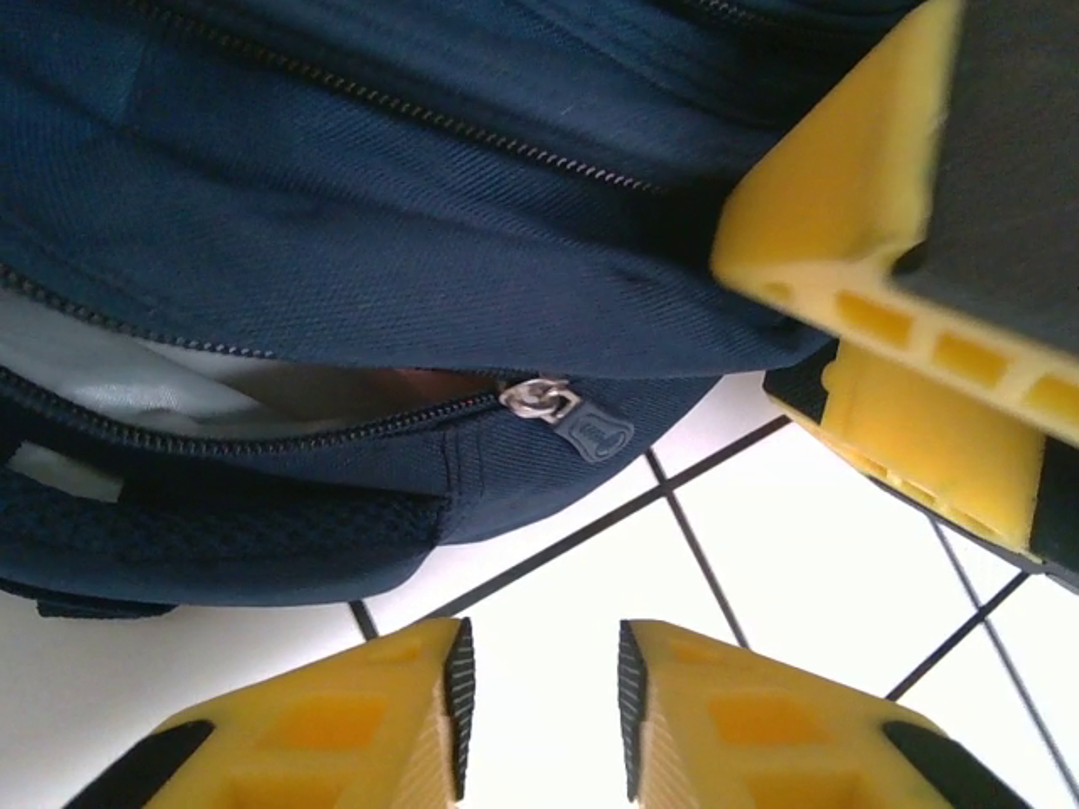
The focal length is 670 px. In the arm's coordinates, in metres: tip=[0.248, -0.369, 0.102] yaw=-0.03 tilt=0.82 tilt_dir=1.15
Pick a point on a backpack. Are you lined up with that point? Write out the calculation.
Backpack: at (226, 321)
Where the gripper would land if lowered vertically: (409, 627)
Error right in the image ≈ -0.047 m
Error up in the image ≈ 0.049 m
Image right, in the arm's axes = (cos(yaw), sin(yaw)) = (cos(-0.03), sin(-0.03)) = (1.000, -0.030)
Image up, in the arm's axes = (-sin(yaw), cos(yaw)) = (0.030, 1.000)
Move = error right × image right + error up × image up = -0.047 × (1.000, -0.030) + 0.049 × (0.030, 1.000) = (-0.046, 0.050) m
Target = tip + move = (0.248, -0.369) + (-0.046, 0.050) = (0.202, -0.319) m
Length of the move = √((-0.046)² + 0.050²) = 0.068 m
Lined up (within 0.02 m)? 0.068 ≥ 0.02, so no
